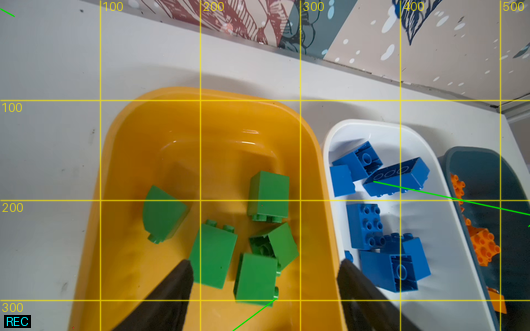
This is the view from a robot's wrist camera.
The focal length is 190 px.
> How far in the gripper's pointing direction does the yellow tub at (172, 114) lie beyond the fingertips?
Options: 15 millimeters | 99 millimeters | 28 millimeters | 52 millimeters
99 millimeters
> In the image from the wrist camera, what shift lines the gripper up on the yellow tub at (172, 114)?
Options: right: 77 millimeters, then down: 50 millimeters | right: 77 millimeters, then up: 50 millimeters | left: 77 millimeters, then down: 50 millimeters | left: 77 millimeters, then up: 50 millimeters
left: 77 millimeters, then up: 50 millimeters
